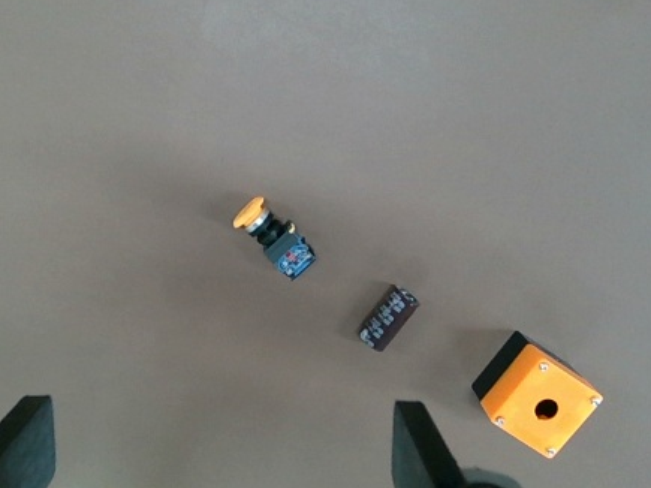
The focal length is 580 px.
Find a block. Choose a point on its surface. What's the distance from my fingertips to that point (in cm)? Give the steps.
Where the fingertips would meet: pixel (228, 415), depth ≈ 16.4 cm
Block: pixel (530, 392), depth ≈ 52.3 cm
Ahead = object depth - fingertip depth = 52.3 - 16.4 = 35.9 cm
Right of the fingertips ≈ 25.0 cm
Down from the fingertips ≈ 11.2 cm
Straight-line distance = √(ahead² + right² + down²) = √(35.9² + 25.0² + 11.2²) = 45.2 cm
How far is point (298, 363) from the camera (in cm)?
59.5
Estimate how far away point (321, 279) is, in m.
0.576
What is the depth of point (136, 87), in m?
0.549
